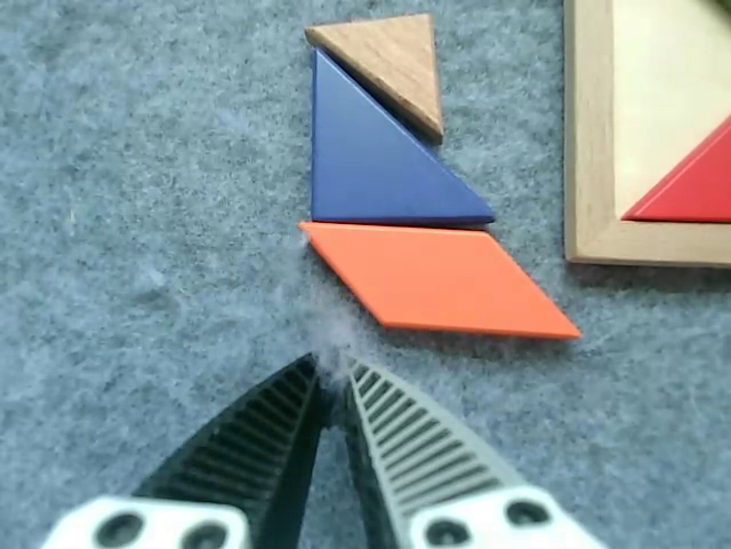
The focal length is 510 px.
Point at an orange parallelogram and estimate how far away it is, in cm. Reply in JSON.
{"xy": [440, 281], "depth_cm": 12.5}
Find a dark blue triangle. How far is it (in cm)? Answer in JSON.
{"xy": [372, 160], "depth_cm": 13.1}
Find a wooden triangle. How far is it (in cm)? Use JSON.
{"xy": [390, 56], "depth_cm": 13.3}
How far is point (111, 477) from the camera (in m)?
0.133
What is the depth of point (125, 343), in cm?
13.7
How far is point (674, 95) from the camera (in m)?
0.134
